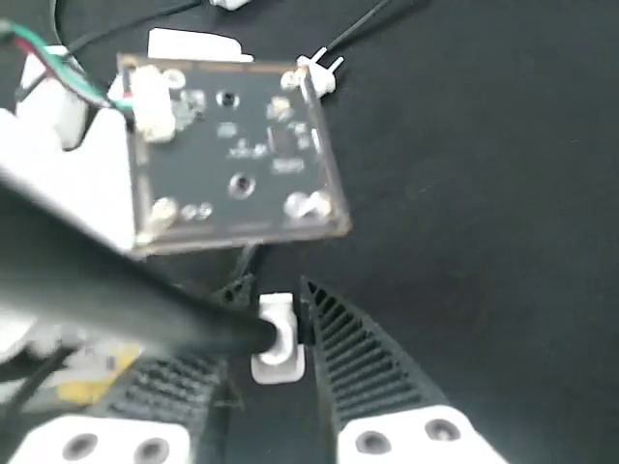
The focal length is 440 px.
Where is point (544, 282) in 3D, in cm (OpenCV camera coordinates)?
(11.4, 2.7, 20.9)

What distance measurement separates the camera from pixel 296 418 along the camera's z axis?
0.617 ft

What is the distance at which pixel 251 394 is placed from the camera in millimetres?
192

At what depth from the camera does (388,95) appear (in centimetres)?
25.2

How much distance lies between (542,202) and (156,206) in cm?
21.0

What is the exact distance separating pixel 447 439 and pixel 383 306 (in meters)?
0.13

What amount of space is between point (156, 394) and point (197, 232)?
3.4 cm

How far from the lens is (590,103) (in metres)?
0.25

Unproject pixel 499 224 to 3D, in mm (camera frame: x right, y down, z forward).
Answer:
(98, 0, 220)

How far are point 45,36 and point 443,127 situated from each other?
247 millimetres

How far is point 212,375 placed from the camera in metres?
0.09

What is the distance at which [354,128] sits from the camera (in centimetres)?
24.4

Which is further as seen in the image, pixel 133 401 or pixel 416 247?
pixel 416 247

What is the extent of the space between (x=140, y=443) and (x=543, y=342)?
0.18m

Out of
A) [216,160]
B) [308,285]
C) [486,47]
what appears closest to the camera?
[216,160]

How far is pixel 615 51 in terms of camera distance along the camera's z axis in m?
0.26

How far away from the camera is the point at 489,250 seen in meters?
0.21

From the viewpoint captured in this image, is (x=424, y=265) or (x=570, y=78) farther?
(x=570, y=78)

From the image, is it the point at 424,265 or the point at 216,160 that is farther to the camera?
the point at 424,265

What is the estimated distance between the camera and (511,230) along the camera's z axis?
0.22 m

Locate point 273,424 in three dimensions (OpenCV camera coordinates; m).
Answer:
(-0.013, 0.085, 0.187)

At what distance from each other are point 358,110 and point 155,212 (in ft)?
0.64

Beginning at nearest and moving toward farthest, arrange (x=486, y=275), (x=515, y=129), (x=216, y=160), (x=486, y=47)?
(x=216, y=160) → (x=486, y=275) → (x=515, y=129) → (x=486, y=47)
